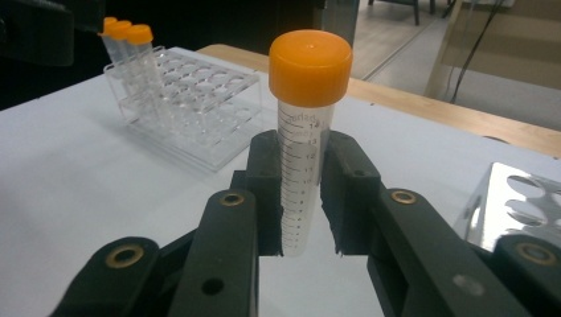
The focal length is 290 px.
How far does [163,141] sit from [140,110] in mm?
45

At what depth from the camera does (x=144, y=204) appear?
25.8 centimetres

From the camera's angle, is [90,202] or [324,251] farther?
[90,202]

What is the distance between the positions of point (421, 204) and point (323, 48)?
1.74 inches

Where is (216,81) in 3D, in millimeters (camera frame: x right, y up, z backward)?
(-64, 77, -287)

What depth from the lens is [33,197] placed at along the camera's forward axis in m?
0.264

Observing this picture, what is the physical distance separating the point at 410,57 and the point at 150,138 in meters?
2.393

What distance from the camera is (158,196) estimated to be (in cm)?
26.5

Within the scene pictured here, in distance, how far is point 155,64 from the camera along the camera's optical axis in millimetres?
273

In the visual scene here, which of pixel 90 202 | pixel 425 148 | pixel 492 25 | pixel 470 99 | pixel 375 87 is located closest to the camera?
pixel 90 202

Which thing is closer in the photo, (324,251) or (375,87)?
(324,251)

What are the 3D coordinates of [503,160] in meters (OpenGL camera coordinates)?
(0.231, -0.002, -0.296)

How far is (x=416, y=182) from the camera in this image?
274 millimetres

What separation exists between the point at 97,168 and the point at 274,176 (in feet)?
0.949

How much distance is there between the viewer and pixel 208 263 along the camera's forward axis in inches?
2.05

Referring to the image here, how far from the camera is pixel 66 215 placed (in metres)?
0.248

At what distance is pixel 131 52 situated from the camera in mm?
272

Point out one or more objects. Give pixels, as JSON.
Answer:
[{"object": "clear graduated tube", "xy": [304, 152]}]
